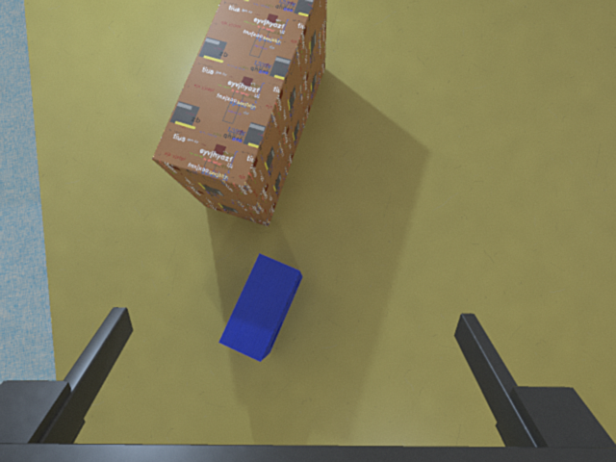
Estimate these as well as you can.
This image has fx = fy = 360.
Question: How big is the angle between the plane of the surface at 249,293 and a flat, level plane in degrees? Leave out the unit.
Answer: 0

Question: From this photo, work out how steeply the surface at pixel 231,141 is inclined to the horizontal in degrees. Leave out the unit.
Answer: 0

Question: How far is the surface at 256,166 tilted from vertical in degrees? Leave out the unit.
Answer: 1

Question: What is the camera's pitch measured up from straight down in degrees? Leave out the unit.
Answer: 12

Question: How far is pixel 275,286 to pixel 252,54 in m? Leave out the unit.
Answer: 0.21

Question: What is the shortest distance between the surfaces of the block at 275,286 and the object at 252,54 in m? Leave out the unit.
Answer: 0.04

